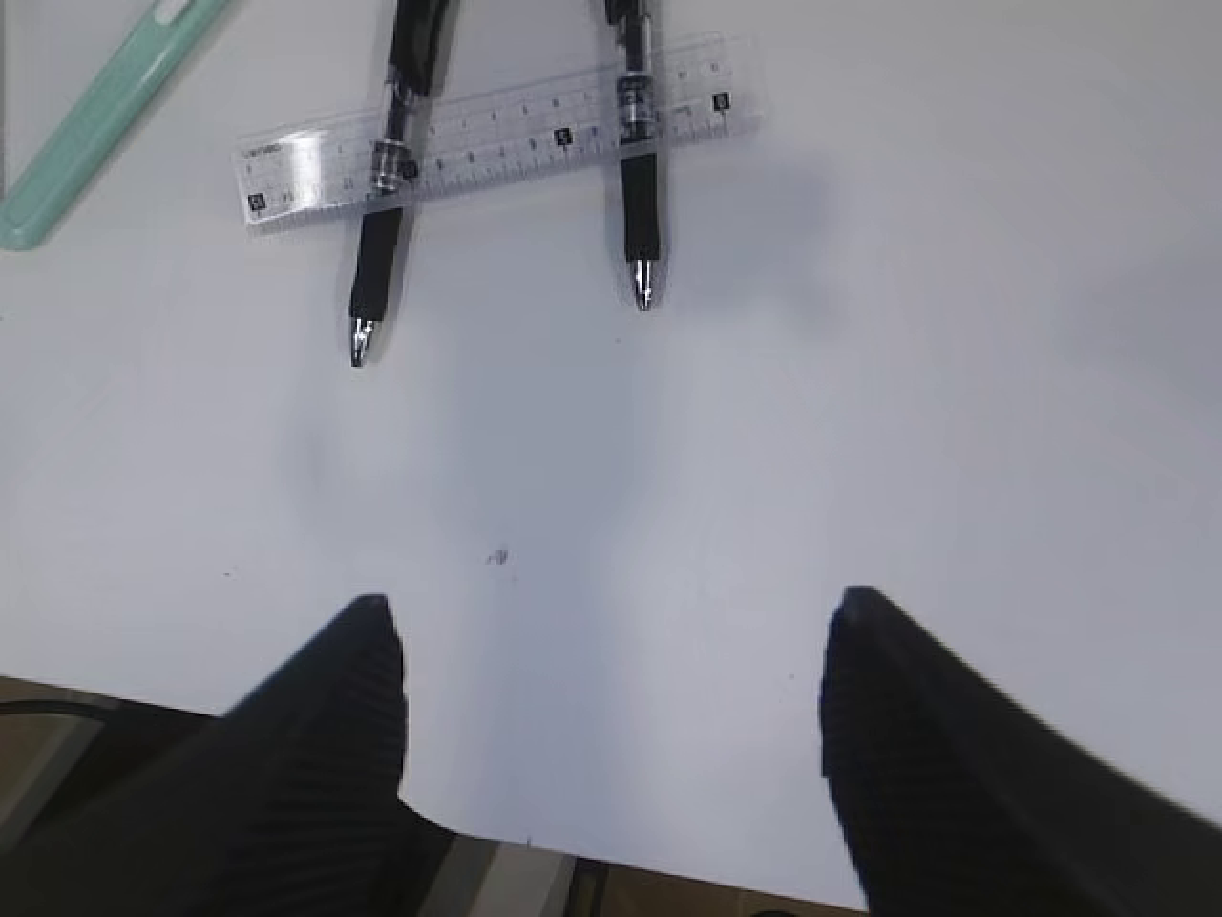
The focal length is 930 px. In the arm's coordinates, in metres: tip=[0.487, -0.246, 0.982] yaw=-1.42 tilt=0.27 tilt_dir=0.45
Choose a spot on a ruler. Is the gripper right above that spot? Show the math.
Ruler: pixel (497, 132)
Going straight down, the gripper lands at: (643, 404)
Offset right in the picture ≈ -0.046 m
Offset up in the picture ≈ 0.087 m
Picture right, in the arm's axes = (cos(yaw), sin(yaw)) = (cos(-1.42), sin(-1.42)) = (0.150, -0.989)
Picture up, in the arm's axes = (-sin(yaw), cos(yaw)) = (0.989, 0.150)
Move = offset right × picture right + offset up × picture up = -0.046 × (0.150, -0.989) + 0.087 × (0.989, 0.150) = (0.079, 0.059) m
Target = tip + move = (0.487, -0.246) + (0.079, 0.059) = (0.566, -0.187) m
Distance to move = √(0.079² + 0.059²) = 0.099 m
Lined up (within 0.02 m)? 0.099 ≥ 0.02, so no
